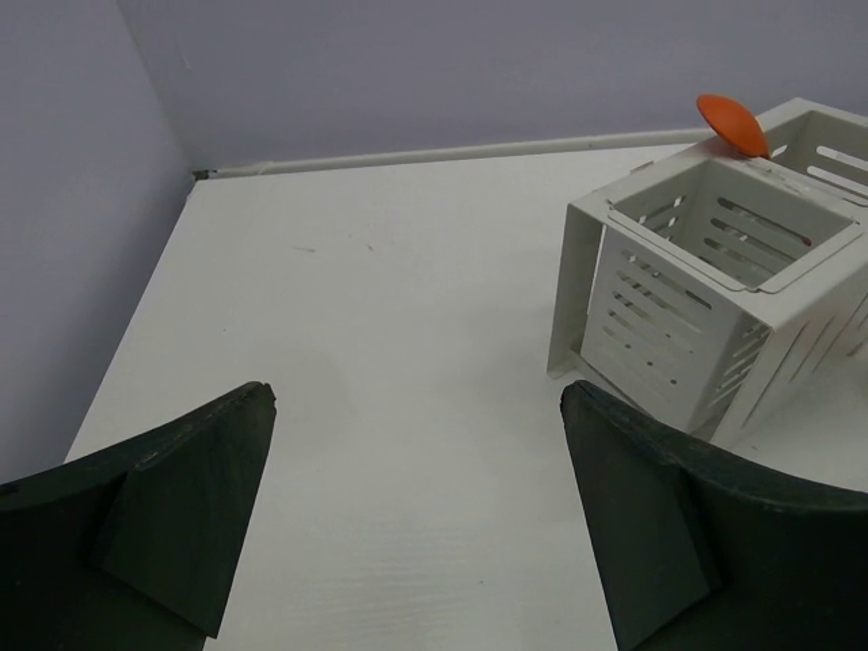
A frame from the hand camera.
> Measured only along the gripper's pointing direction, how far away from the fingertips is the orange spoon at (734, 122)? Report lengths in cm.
Around 15.8 cm
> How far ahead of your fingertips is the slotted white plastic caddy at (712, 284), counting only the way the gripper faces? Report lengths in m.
Around 0.064 m
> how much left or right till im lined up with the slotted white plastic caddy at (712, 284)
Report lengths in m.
Right: 0.115 m
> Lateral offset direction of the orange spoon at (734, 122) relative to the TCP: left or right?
Right
